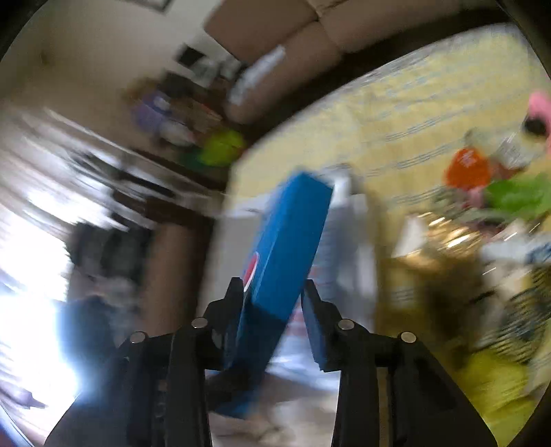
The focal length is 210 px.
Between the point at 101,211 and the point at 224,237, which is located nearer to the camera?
the point at 224,237

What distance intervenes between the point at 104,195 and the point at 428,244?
1.577 metres

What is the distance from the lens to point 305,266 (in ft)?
0.342

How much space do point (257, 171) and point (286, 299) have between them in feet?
1.197

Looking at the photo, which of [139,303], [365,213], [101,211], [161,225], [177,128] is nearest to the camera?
[365,213]

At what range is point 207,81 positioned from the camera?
35.26 inches

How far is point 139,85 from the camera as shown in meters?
1.247

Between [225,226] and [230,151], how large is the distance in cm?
104.8

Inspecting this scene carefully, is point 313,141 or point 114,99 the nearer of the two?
point 313,141

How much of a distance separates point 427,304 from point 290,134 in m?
0.366

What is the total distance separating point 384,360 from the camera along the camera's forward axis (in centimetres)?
6.3

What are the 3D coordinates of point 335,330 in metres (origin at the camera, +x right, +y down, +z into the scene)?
(0.026, 0.040, 0.073)

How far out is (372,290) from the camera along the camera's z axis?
122 millimetres

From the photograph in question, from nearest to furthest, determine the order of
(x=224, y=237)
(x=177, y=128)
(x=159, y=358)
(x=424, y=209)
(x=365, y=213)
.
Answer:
(x=159, y=358), (x=365, y=213), (x=424, y=209), (x=224, y=237), (x=177, y=128)

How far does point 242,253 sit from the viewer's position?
0.987 ft

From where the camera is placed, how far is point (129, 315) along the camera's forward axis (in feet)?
2.353

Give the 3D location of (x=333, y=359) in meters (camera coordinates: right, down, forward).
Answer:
(0.023, 0.048, 0.064)

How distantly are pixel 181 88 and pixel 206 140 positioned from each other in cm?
60.6

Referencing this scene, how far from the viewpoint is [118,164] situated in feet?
3.321

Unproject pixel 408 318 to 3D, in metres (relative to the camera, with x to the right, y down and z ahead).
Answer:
(0.118, 0.077, 0.140)

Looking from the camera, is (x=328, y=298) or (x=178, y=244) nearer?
(x=328, y=298)

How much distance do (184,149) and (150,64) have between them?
0.871 meters

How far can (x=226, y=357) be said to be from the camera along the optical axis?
0.071 meters
